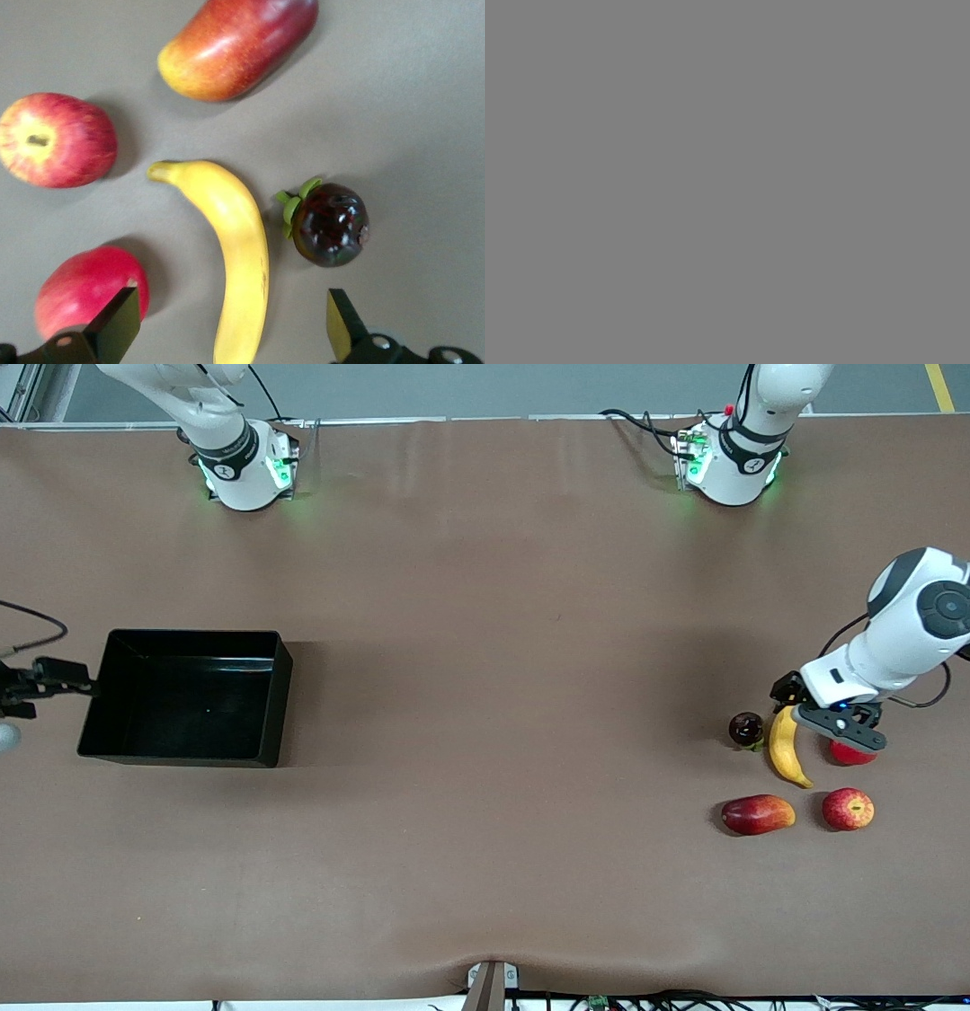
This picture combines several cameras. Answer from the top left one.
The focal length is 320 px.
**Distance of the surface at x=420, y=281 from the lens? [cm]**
About 26.6 centimetres from the camera.

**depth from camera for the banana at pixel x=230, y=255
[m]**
It's about 0.242 metres away.

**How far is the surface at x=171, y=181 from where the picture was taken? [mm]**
Roughly 256 millimetres.

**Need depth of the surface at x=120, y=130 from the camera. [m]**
Roughly 0.275 metres from the viewpoint.

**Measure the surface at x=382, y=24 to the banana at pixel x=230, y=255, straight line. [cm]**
21.8 centimetres

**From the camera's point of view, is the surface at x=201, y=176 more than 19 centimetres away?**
yes

